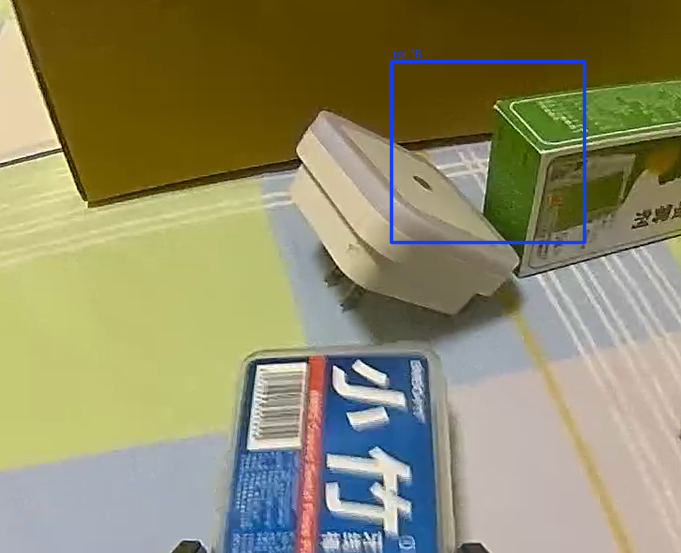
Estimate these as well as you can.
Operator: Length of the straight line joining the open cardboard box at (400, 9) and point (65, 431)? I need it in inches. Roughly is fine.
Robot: 7 in
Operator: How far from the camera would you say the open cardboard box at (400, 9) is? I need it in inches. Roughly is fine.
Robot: 10 in
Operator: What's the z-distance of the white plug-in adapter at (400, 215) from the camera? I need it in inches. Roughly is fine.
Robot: 7 in
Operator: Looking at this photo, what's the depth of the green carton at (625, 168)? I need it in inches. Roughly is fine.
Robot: 9 in
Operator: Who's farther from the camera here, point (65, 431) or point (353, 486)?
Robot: point (65, 431)
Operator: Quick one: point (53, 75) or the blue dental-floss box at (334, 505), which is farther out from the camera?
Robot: point (53, 75)
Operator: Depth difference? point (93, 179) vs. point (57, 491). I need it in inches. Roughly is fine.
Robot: 3 in
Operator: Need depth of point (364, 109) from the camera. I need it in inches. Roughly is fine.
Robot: 11 in
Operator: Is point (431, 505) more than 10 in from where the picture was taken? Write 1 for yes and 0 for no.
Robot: 0
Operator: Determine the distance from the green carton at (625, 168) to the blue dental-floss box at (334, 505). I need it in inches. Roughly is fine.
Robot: 6 in
